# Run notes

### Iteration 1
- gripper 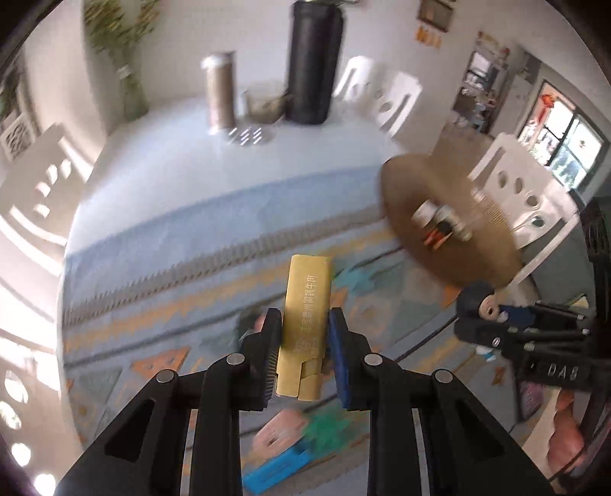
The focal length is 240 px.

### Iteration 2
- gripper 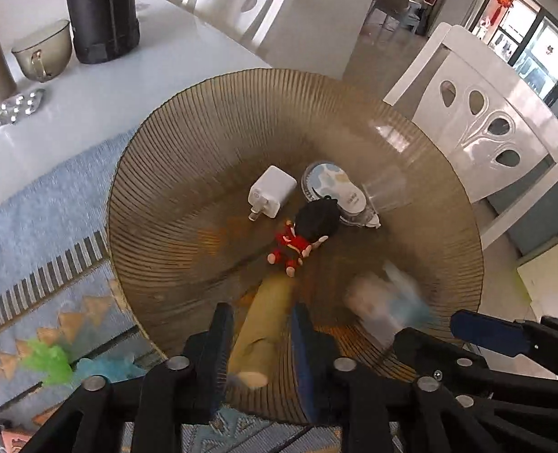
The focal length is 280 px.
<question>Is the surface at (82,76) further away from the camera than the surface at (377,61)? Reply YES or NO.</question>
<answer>NO</answer>
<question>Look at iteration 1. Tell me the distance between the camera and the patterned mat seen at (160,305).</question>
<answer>24.0 centimeters</answer>
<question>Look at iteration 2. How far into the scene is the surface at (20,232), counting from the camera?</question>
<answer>17.1 centimeters</answer>
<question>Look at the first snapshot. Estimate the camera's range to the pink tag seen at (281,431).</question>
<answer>17.6 centimeters</answer>
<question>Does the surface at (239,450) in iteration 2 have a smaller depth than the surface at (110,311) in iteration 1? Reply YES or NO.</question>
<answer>YES</answer>
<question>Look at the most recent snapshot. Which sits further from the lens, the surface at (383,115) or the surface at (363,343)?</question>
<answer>the surface at (383,115)</answer>
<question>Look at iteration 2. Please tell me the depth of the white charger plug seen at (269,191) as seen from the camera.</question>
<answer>21.1 centimeters</answer>
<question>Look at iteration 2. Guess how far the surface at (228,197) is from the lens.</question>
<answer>22.9 centimeters</answer>
